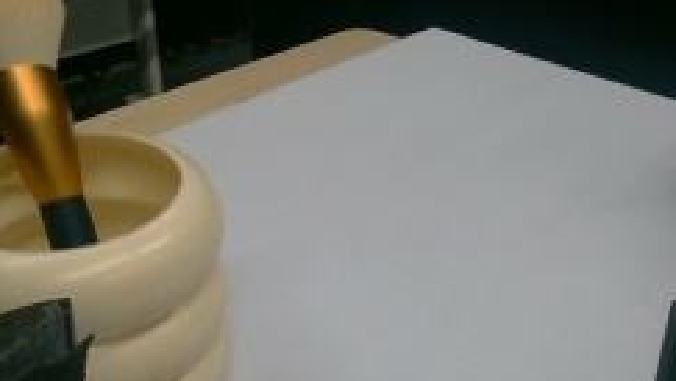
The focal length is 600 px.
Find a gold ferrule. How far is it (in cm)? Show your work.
Location: (31, 107)
Edges: (16, 65), (60, 197)
Size in the image = √((60 - 16)² + (197 - 65)²) = 139 px
True size ≈ 4.5 cm
Depth = focal length · true size / size in the image = 600 · 4.5 / 139 = 19.4 cm
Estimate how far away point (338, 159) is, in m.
0.423
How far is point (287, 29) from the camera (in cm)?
160.5
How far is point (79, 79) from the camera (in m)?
2.099
